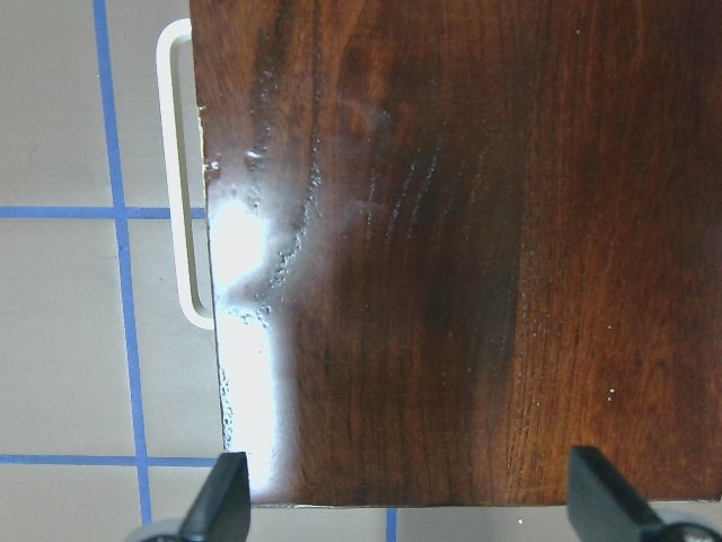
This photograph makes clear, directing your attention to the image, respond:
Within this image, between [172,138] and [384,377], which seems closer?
[384,377]

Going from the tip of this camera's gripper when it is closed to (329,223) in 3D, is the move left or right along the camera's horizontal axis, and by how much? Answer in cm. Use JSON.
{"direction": "left", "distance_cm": 2.8}

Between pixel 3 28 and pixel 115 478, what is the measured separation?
0.41 m

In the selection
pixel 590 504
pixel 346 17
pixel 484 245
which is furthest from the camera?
pixel 484 245

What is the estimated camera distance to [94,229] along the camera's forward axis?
0.46m

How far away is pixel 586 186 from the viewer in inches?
9.37

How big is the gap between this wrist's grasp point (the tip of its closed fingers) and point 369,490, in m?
0.12

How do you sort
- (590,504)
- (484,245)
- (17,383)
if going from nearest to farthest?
(590,504) < (484,245) < (17,383)

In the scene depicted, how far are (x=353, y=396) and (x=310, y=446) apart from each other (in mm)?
35

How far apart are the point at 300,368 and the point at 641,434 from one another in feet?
0.57

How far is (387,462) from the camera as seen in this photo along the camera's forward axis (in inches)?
10.56

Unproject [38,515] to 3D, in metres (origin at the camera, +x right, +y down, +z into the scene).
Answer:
(-0.324, 0.242, 0.519)

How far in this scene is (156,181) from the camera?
0.45 metres

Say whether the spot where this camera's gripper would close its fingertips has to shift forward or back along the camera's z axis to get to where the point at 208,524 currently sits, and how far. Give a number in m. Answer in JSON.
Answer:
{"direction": "back", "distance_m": 0.049}

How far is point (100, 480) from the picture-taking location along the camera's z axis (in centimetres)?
51.0

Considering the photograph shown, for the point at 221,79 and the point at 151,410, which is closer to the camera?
the point at 221,79

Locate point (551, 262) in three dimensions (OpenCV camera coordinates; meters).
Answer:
(0.088, -0.005, 0.246)

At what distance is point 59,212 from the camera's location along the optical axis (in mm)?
454

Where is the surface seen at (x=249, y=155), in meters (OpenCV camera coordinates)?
(-0.052, -0.053, 0.237)

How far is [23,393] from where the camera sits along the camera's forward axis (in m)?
0.49

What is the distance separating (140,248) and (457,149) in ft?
1.08

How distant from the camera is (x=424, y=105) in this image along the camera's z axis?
0.23 meters

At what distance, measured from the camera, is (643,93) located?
0.751 ft

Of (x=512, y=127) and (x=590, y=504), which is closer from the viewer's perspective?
(x=590, y=504)

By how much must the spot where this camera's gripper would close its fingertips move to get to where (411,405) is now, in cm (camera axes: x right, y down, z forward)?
(1.1, 0.9, 10.1)

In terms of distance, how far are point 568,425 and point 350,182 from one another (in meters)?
0.16

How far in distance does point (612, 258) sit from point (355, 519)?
1.284ft
